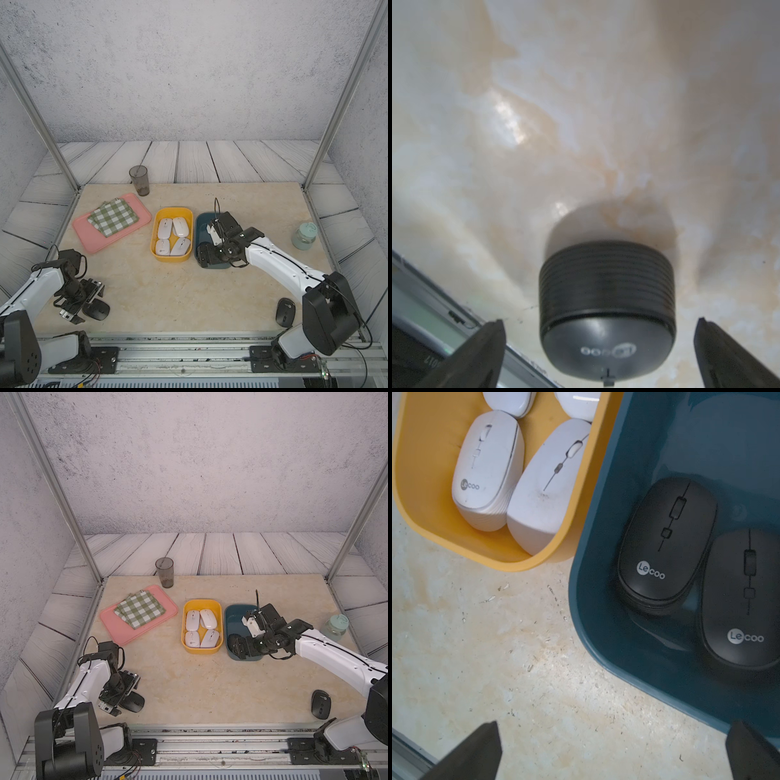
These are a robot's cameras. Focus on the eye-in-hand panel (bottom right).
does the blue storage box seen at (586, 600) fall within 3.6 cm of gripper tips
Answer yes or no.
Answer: No.
